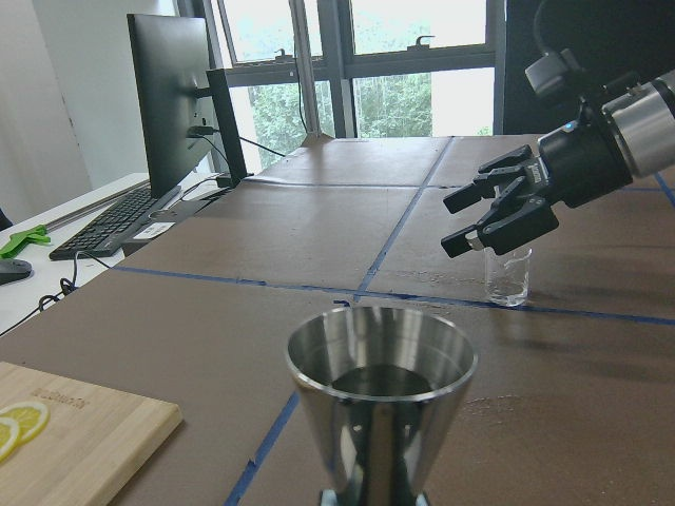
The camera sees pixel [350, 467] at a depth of 0.17 m.
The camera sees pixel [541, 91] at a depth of 0.45 m.
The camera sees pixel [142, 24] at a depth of 0.82 m.
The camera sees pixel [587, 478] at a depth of 0.34 m.
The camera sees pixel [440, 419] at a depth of 0.17 m.
